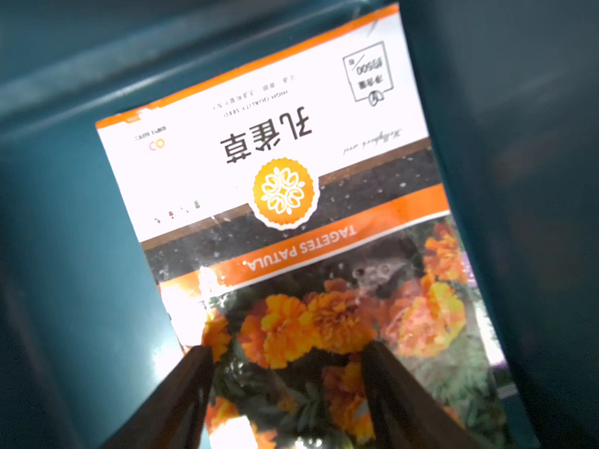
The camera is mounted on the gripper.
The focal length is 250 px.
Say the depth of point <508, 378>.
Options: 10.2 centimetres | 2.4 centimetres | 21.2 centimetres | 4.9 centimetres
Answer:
10.2 centimetres
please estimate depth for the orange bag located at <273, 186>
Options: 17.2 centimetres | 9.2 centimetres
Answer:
9.2 centimetres
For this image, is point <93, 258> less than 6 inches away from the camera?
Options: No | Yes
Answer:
Yes
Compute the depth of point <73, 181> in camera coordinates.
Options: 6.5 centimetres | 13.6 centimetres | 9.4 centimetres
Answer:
9.4 centimetres
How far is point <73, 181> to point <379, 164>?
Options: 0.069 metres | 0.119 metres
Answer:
0.119 metres
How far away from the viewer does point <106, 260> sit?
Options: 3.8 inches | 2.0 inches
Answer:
3.8 inches
